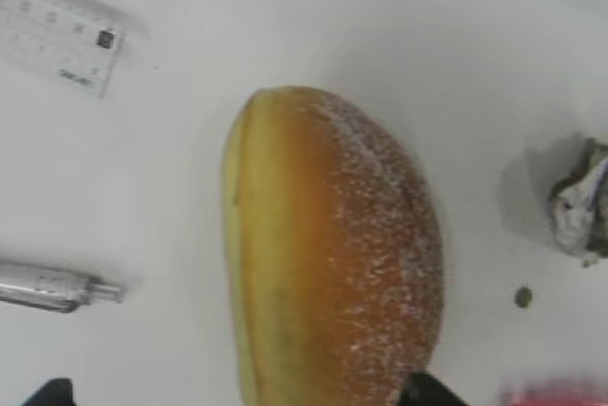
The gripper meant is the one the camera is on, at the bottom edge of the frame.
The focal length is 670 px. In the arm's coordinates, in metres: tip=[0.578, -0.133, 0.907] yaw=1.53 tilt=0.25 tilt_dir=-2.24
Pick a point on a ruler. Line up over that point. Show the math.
Ruler: at (64, 37)
Going straight down, the gripper lands at: (273, 289)
Error right in the picture ≈ -0.081 m
Error up in the picture ≈ 0.065 m
Picture right, in the arm's axes = (cos(yaw), sin(yaw)) = (cos(1.53), sin(1.53)) = (0.041, 0.999)
Picture up, in the arm's axes = (-sin(yaw), cos(yaw)) = (-0.999, 0.041)
Move = error right × picture right + error up × picture up = -0.081 × (0.041, 0.999) + 0.065 × (-0.999, 0.041) = (-0.068, -0.078) m
New position = tip + move = (0.578, -0.133) + (-0.068, -0.078) = (0.510, -0.211) m
Length of the move = √((-0.068)² + (-0.078)²) = 0.103 m
Already lined up (within 0.02 m)? 0.103 ≥ 0.02, so no
